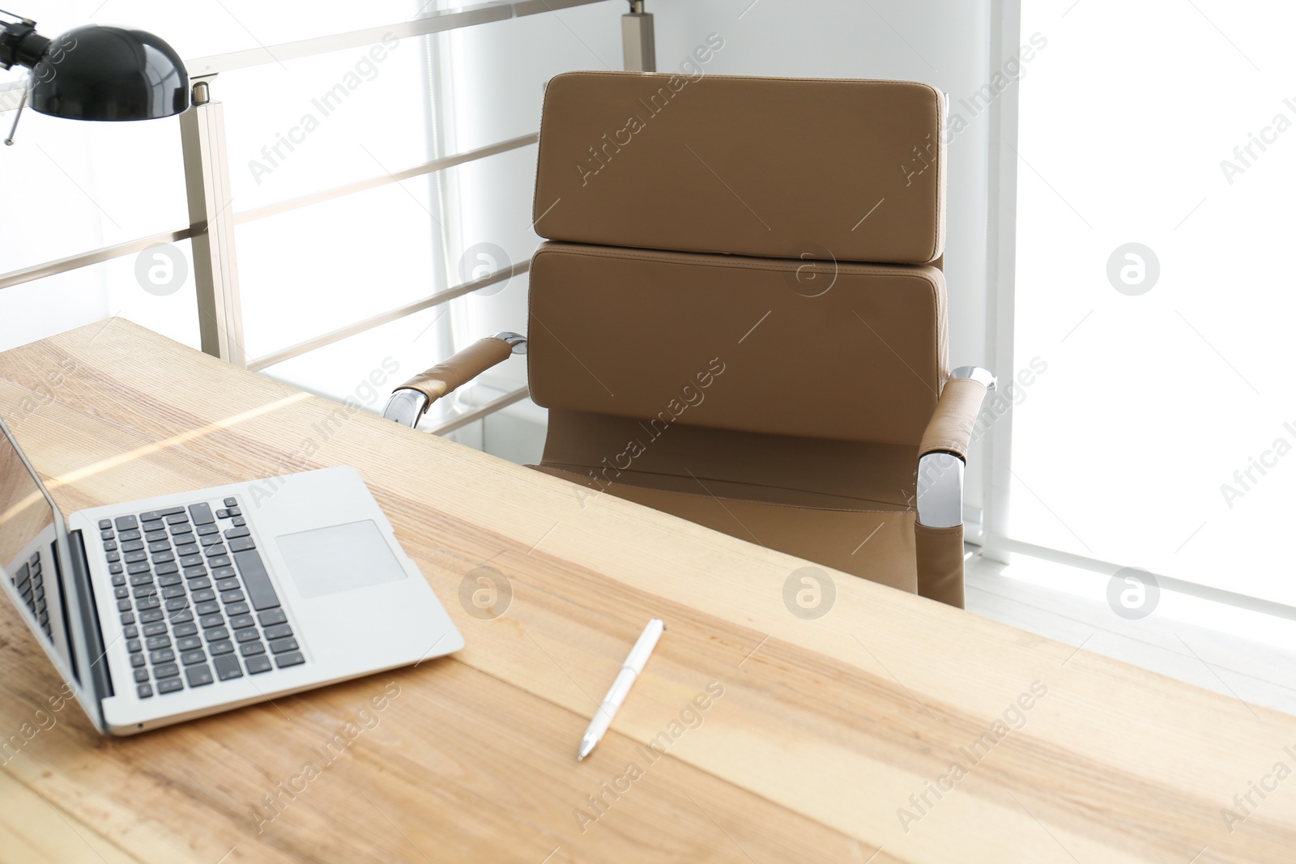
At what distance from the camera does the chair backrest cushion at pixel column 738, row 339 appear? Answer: Relative to the camera, the chair backrest cushion at pixel column 738, row 339 sits at a depth of 210.0 centimetres.
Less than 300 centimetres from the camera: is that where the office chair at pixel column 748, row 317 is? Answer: yes
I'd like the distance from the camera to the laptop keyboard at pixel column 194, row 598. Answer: The laptop keyboard at pixel column 194, row 598 is at a depth of 151.4 centimetres.
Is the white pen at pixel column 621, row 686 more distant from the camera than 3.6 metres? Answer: no
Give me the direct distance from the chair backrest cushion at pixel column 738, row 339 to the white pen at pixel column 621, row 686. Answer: distance from the chair backrest cushion at pixel column 738, row 339 to the white pen at pixel column 621, row 686 is roughly 75.1 centimetres
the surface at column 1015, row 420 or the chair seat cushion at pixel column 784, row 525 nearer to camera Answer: Checking the surface at column 1015, row 420 against the chair seat cushion at pixel column 784, row 525, the one with less depth is the chair seat cushion at pixel column 784, row 525.
